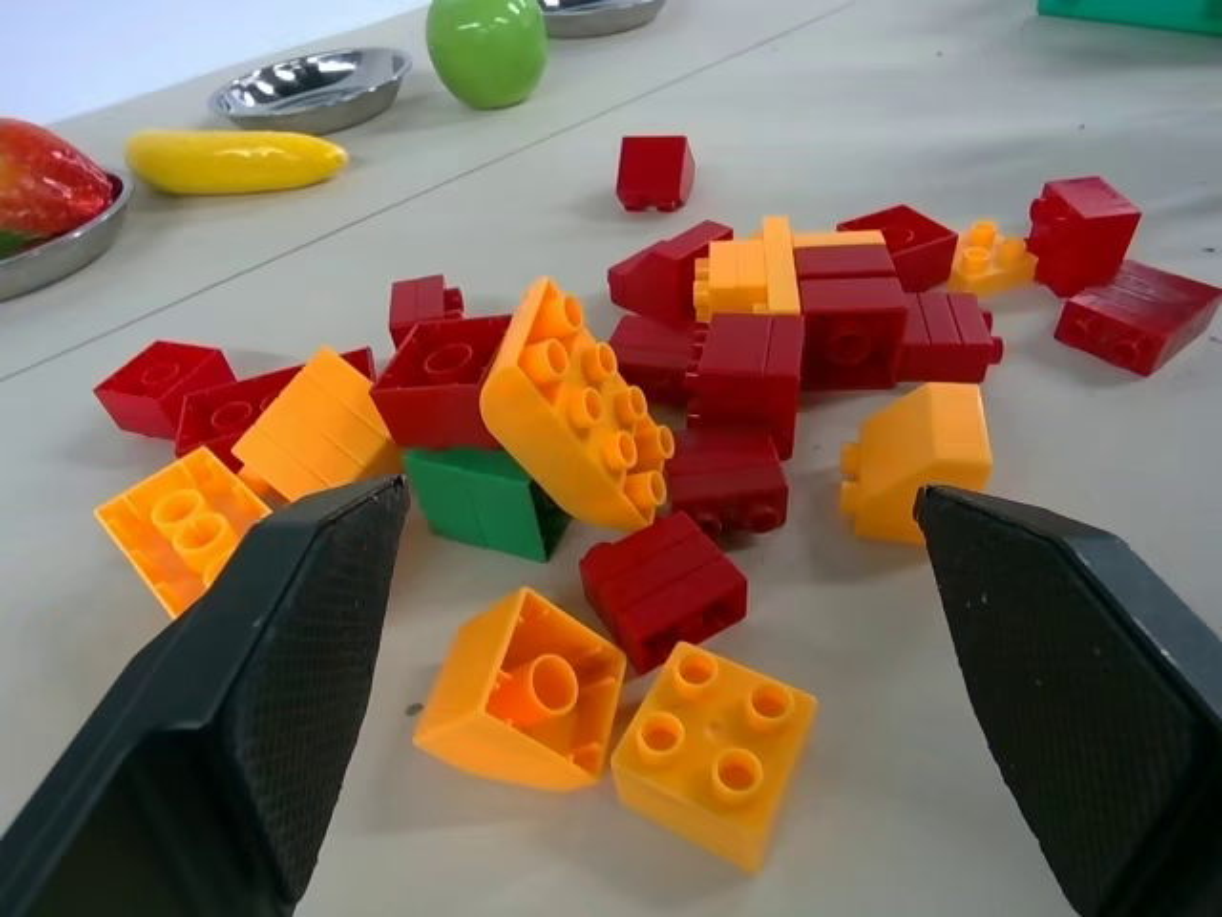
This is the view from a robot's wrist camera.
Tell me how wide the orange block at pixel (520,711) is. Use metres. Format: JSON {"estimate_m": 0.037}
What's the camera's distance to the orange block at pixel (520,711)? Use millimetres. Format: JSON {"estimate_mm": 148}
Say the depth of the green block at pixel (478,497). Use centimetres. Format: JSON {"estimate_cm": 19.5}
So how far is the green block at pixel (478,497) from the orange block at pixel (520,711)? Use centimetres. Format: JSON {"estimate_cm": 6.4}
